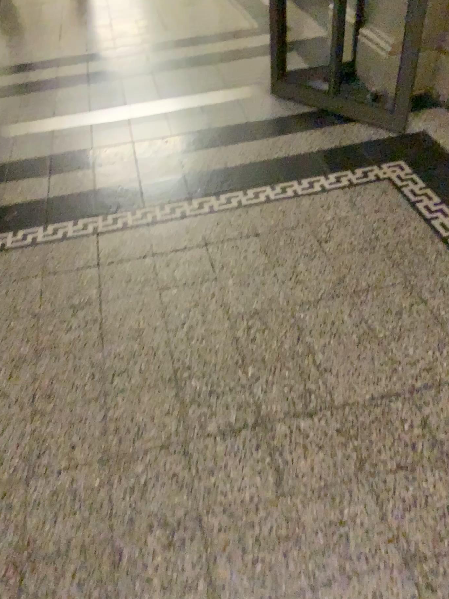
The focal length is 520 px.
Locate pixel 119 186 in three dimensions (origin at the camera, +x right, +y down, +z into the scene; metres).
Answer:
(-0.46, -0.50, 2.29)

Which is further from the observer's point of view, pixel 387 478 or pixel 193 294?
pixel 193 294

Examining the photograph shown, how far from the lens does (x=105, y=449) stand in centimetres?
134

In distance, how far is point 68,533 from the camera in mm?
1196

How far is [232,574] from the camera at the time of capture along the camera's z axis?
1102 mm

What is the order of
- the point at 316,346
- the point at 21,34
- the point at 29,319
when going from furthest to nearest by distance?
the point at 21,34
the point at 29,319
the point at 316,346

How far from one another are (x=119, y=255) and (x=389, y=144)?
1.34m

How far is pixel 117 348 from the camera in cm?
160

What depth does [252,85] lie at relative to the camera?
300 cm

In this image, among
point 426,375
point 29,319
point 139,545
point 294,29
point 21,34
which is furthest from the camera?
point 21,34

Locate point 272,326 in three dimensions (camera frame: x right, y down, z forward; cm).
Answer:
(15, 8, 161)

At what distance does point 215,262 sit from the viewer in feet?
6.06

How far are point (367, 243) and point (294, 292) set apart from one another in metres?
0.37

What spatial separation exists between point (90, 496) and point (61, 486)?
3.3 inches

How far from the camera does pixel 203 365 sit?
1.52m

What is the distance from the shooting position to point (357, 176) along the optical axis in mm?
2201

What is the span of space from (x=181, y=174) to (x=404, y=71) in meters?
1.20

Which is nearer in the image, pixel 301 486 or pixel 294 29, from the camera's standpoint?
pixel 301 486

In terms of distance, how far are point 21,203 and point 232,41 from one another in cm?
211

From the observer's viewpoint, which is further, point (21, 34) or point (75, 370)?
point (21, 34)

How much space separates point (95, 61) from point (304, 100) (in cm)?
161

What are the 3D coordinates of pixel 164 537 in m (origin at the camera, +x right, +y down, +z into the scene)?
(-0.13, 0.53, 1.17)

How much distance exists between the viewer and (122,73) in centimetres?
332
